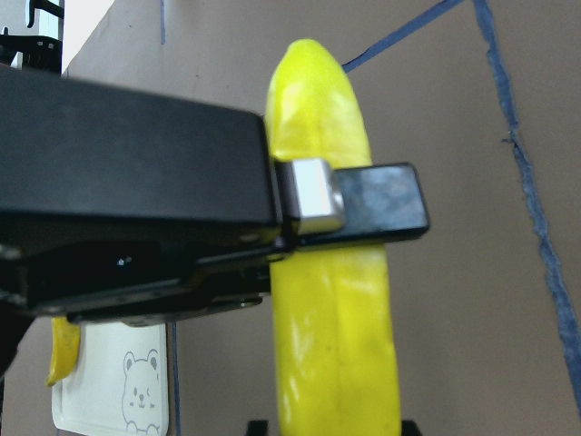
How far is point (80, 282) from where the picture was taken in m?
0.101

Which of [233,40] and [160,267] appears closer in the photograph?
[160,267]

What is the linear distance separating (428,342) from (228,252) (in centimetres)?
21.4

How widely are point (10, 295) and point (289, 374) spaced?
2.89 inches

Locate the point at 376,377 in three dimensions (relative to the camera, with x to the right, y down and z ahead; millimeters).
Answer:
(23, 43, 112)

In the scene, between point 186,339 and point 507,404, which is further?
point 186,339

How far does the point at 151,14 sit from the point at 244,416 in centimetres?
57.2

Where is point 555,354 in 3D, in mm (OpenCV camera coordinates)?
(141, 74, 223)

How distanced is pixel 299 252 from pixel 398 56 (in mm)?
250

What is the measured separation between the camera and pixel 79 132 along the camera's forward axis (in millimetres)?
65

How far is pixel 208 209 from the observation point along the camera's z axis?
74 millimetres

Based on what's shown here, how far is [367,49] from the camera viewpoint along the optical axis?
0.335 metres

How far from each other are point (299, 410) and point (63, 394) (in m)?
0.756

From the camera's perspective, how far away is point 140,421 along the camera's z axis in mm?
518

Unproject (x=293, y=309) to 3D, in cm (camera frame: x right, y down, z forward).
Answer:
(0.1, 2.5, 11.4)

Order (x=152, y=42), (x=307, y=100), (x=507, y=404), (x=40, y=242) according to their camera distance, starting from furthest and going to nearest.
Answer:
(x=152, y=42), (x=507, y=404), (x=307, y=100), (x=40, y=242)

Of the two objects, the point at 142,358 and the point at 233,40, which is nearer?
the point at 233,40

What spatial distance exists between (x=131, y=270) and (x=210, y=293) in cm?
4.0

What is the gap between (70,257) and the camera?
0.103 m

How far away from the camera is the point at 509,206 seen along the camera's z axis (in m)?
0.247

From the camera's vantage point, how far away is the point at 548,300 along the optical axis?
0.228 m

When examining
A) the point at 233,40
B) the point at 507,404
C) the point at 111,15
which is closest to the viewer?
the point at 507,404

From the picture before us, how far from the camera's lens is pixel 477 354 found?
0.823ft
